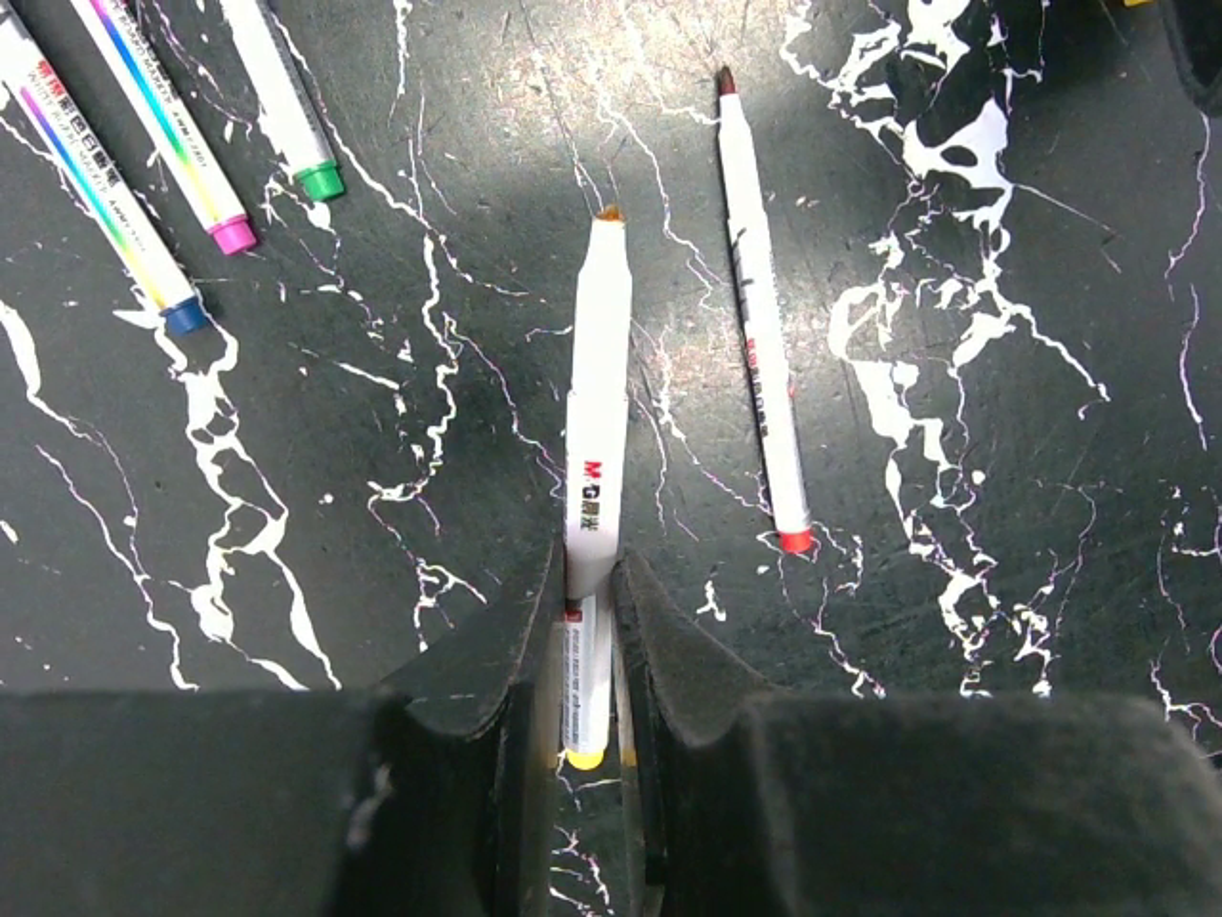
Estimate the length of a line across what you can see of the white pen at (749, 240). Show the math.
Real span ≈ 13.5 cm
Edges: (725, 67), (795, 553)
Apparent span = sqrt((795 - 725)^2 + (553 - 67)^2) = 491 px
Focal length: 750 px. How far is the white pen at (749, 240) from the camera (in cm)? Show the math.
Distance = focal length * real span / apparent span = 750 * 13.5 / 491 = 20.6 cm
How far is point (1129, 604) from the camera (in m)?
0.250
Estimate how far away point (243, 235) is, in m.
0.189
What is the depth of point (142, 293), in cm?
20.1
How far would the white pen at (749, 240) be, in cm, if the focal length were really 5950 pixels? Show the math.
Distance = focal length * real span / apparent span = 5950 * 13.5 / 491 = 163.6 cm
